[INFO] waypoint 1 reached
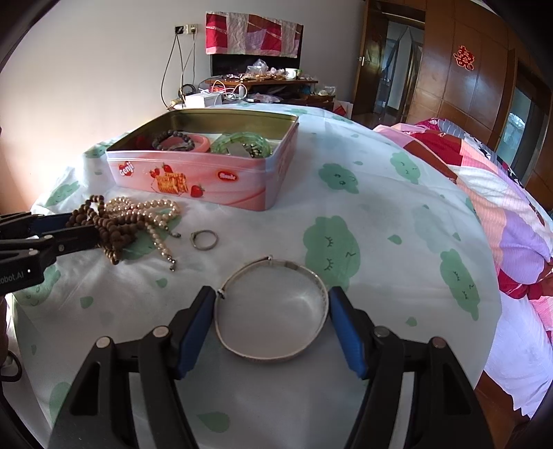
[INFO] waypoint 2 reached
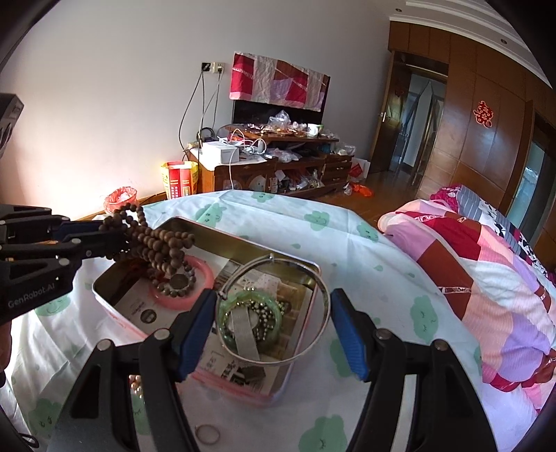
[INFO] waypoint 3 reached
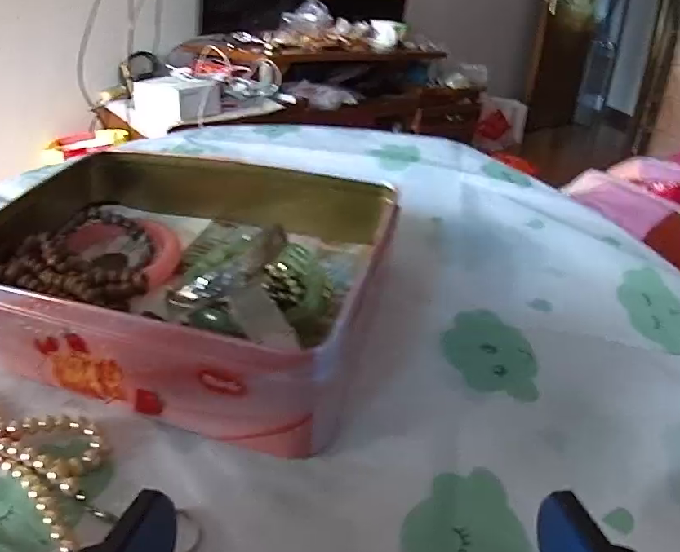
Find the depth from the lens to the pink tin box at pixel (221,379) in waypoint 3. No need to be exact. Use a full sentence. The depth of the pink tin box at pixel (221,379) in waypoint 3 is 15 cm.
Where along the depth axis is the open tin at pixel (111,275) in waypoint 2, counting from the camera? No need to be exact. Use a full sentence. Along the camera's viewing axis, the open tin at pixel (111,275) in waypoint 2 is 17 cm out.
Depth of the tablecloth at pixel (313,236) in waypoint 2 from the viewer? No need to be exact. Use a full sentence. Relative to the camera, the tablecloth at pixel (313,236) in waypoint 2 sits at a depth of 33 cm.
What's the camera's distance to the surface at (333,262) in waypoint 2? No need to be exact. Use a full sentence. The z-distance from the camera to the surface at (333,262) in waypoint 2 is 29 cm.
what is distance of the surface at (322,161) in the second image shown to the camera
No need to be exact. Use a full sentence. In camera coordinates, the surface at (322,161) in the second image shown has a depth of 164 cm.
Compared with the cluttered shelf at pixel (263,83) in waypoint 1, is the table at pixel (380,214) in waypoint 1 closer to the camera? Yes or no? yes
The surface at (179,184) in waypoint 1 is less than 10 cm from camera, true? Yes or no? no
